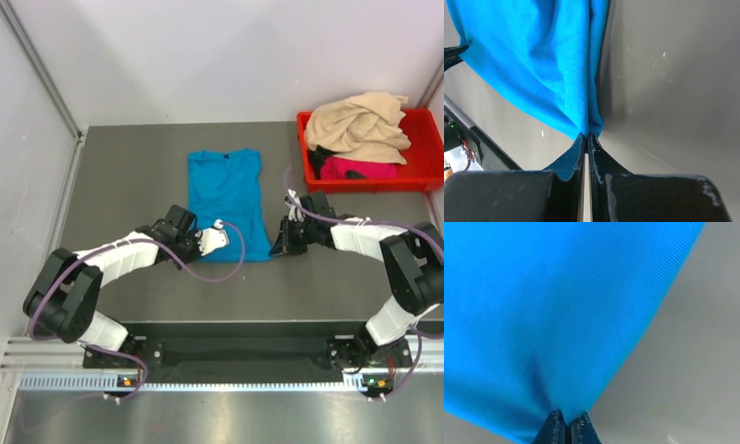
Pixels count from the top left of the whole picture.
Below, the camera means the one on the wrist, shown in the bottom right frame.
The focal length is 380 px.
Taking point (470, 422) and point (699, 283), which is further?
point (470, 422)

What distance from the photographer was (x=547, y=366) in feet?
0.463

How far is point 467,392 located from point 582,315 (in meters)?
0.059

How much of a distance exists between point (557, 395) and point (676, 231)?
0.231 ft

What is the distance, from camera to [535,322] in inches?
5.50

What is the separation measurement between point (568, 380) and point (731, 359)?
59 mm

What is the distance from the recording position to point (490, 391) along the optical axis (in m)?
0.149

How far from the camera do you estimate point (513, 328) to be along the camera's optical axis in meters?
0.142

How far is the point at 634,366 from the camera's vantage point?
141 millimetres

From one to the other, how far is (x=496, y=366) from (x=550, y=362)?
2.3 centimetres

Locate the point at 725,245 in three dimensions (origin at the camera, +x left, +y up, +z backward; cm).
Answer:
(-4.2, 2.7, -12.5)

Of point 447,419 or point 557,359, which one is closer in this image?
point 557,359

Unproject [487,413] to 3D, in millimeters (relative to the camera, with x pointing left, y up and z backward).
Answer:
(44, -34, -152)

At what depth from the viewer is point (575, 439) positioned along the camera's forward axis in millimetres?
109

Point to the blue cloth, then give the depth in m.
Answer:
(496, 277), 0.138 m

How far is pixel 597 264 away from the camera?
0.426 ft

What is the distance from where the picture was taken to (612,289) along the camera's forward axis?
13.0 cm
